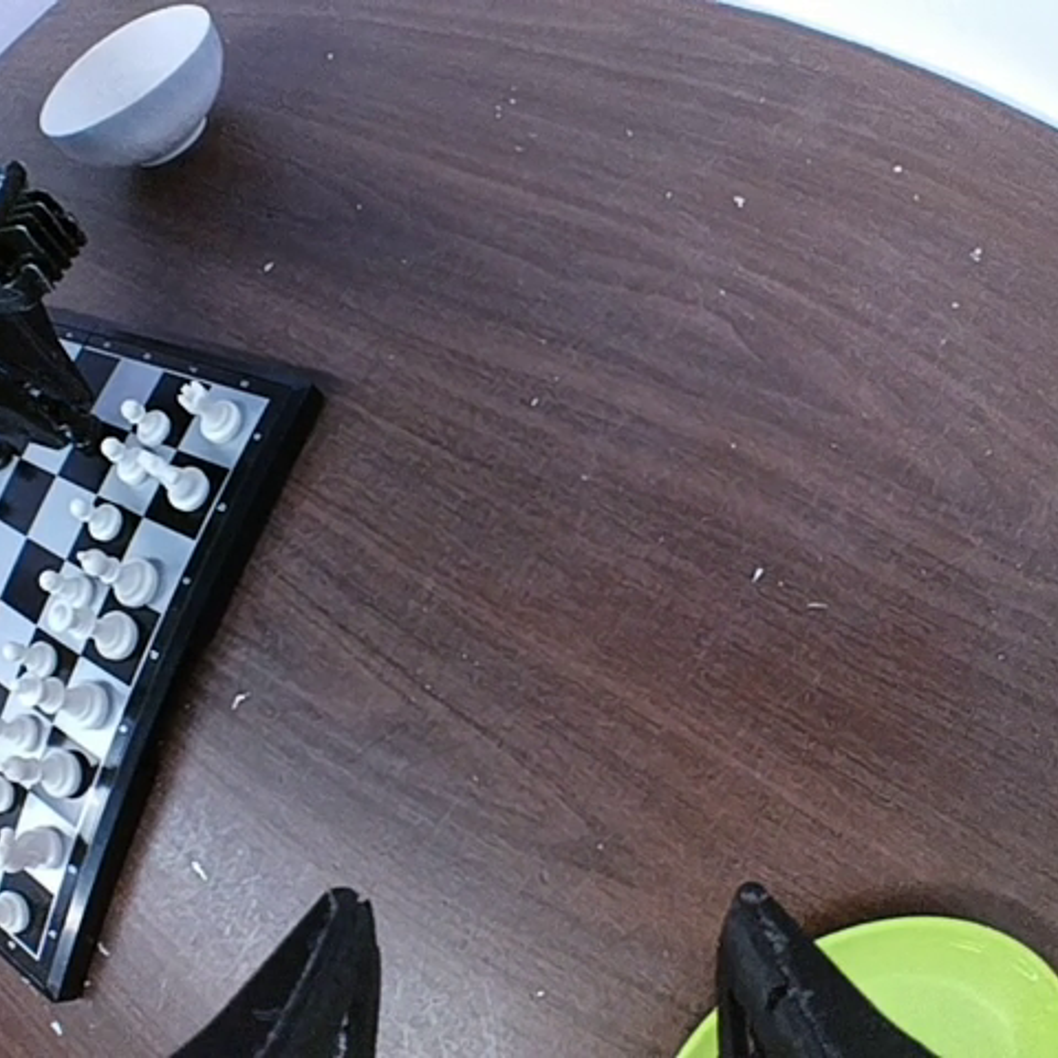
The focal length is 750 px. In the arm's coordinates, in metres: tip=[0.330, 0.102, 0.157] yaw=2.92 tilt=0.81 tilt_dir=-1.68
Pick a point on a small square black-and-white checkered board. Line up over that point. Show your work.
Small square black-and-white checkered board: at (23, 534)
Spot straight below the gripper: (601, 860)
Offset right in the picture ≈ -0.253 m
Offset up in the picture ≈ 0.126 m
Picture right, in the arm's axes = (cos(yaw), sin(yaw)) = (cos(2.92), sin(2.92)) = (-0.976, 0.220)
Picture up, in the arm's axes = (-sin(yaw), cos(yaw)) = (-0.220, -0.976)
Move = offset right × picture right + offset up × picture up = -0.253 × (-0.976, 0.220) + 0.126 × (-0.220, -0.976) = (0.219, -0.179) m
Goal = tip + move = (0.330, 0.102) + (0.219, -0.179) = (0.549, -0.077) m
Length of the move = √(0.219² + (-0.179)²) = 0.283 m
Already lined up (within 0.02 m)? 0.283 ≥ 0.02, so no
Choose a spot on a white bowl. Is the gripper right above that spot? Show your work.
White bowl: at (131, 104)
Spot straight below the gripper: (601, 860)
Offset right in the picture ≈ -0.220 m
Offset up in the picture ≈ 0.346 m
Picture right, in the arm's axes = (cos(yaw), sin(yaw)) = (cos(2.92), sin(2.92)) = (-0.976, 0.220)
Picture up, in the arm's axes = (-sin(yaw), cos(yaw)) = (-0.220, -0.976)
Move = offset right × picture right + offset up × picture up = -0.220 × (-0.976, 0.220) + 0.346 × (-0.220, -0.976) = (0.139, -0.386) m
Goal = tip + move = (0.330, 0.102) + (0.139, -0.386) = (0.469, -0.284) m
Length of the move = √(0.139² + (-0.386)²) = 0.410 m
Lined up (within 0.02 m)? 0.410 ≥ 0.02, so no
